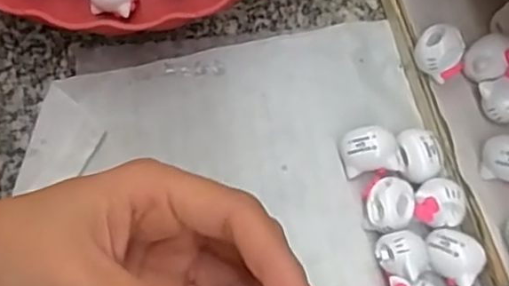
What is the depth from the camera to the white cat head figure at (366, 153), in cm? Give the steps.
Edge pixels: (340, 157), (398, 145)
Actual span across the line of sight ≈ 2.8 cm
Span in the image = √((398 - 340)² + (157 - 145)²) = 59 px
Focal length ≈ 650 px
Depth = focal length · actual span / span in the image = 650 · 2.8 / 59 = 30.8 cm
